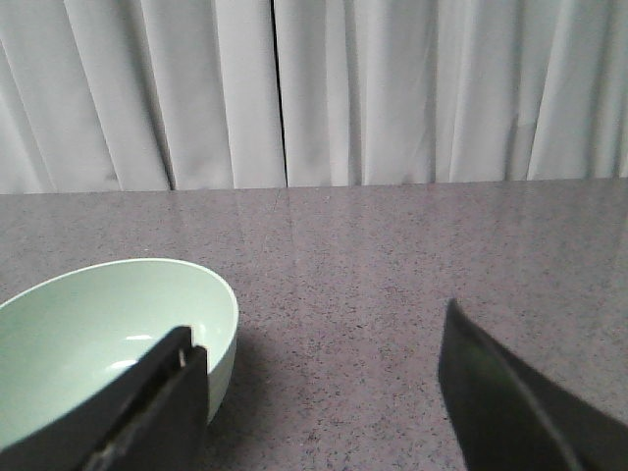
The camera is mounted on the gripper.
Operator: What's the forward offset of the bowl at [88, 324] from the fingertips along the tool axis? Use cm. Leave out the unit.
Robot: 27.0
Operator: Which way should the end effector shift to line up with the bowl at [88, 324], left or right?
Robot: left
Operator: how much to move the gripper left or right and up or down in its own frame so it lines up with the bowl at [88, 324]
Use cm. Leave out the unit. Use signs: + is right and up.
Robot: (-20.0, -16.1)
